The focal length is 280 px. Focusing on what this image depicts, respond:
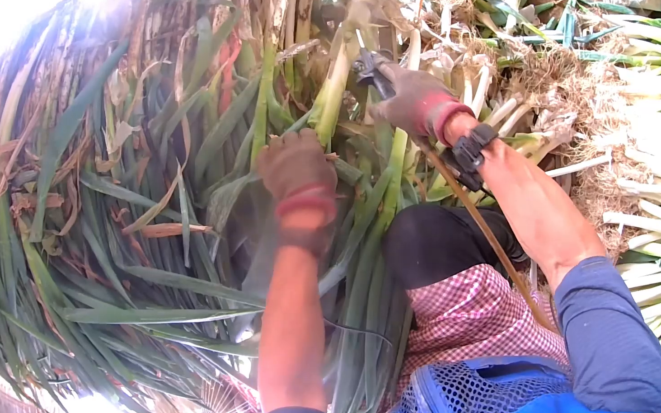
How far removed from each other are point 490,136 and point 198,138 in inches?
17.09

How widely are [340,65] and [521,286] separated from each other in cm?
46.0

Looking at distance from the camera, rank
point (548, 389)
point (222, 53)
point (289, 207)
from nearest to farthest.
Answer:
point (548, 389), point (289, 207), point (222, 53)

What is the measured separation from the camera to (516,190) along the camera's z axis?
237 millimetres

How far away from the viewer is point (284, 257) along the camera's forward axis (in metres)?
0.307

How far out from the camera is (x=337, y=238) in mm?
456

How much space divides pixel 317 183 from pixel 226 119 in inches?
7.45

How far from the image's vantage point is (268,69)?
39.7cm

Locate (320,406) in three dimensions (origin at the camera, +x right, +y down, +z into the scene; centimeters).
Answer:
(-1.2, 22.5, 25.2)

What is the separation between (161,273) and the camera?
33.9 cm

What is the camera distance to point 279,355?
258mm

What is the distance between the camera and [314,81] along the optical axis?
528 mm

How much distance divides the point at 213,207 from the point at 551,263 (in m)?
0.444

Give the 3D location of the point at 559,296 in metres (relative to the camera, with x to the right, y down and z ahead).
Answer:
(0.226, 0.094, 0.193)

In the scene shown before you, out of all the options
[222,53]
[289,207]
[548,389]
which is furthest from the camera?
[222,53]

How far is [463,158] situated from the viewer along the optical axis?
27.7 cm

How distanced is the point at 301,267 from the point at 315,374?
0.128 meters

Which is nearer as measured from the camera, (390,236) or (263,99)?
(390,236)

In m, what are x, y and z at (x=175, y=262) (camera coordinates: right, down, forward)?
(-0.281, 0.105, 0.440)

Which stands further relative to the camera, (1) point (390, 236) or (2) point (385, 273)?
(2) point (385, 273)

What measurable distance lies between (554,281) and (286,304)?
29.3 cm

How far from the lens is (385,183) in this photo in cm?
42.5
